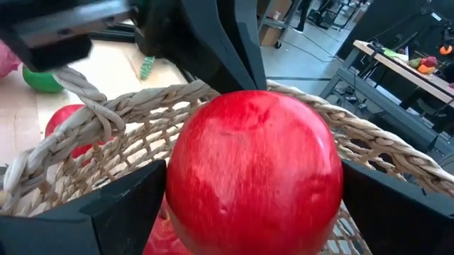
If I tell someone standing where the camera is to look right of the dragon fruit near (x=10, y=61) to find the glossy red apple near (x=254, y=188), is that correct advice?
yes

Would the left-right distance between the dragon fruit near (x=10, y=61) and the glossy red apple start shrinking if the dragon fruit near (x=10, y=61) rolled toward the left of the picture?
no

Zoomed in at the top of this image and scrolling down, which of the glossy red apple or the dragon fruit near (x=10, y=61) comes into view first?
the dragon fruit

Plotting raw top-origin pixel (x, y) centers on a standard y-up chart, which point sits nearer the chart's top, the glossy red apple or the dragon fruit near (x=10, y=61)?
the glossy red apple

Suppose scene points in front of the lens get negative z values. Which object's z is the maximum of the two, the dragon fruit near (x=10, y=61) or the glossy red apple?
the glossy red apple

